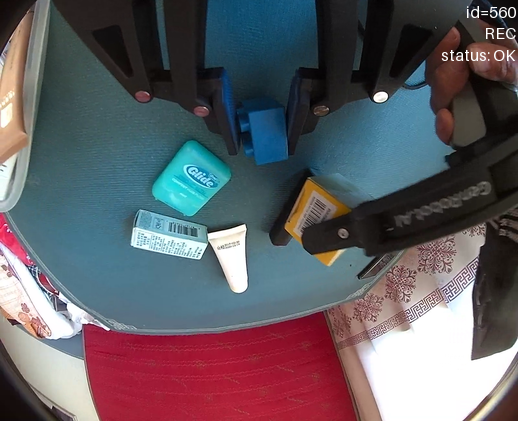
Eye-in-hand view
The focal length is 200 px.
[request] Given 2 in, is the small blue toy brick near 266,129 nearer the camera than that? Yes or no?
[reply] no
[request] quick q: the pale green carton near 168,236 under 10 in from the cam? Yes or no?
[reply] yes
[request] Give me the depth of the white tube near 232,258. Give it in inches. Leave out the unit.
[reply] 7.3
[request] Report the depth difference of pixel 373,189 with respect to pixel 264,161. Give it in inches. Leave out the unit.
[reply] 3.2
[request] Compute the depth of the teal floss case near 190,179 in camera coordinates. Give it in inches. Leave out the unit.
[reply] 4.7
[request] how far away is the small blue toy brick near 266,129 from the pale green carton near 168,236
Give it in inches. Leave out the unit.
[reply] 4.1
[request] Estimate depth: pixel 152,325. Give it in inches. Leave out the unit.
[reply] 13.1
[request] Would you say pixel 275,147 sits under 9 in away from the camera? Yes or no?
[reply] yes
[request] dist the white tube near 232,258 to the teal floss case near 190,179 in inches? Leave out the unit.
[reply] 3.8
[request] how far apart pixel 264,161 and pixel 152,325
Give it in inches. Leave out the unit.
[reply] 17.9
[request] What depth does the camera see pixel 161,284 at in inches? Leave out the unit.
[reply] 8.7
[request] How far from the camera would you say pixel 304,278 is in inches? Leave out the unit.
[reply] 11.7
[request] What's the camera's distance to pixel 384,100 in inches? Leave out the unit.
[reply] 2.5
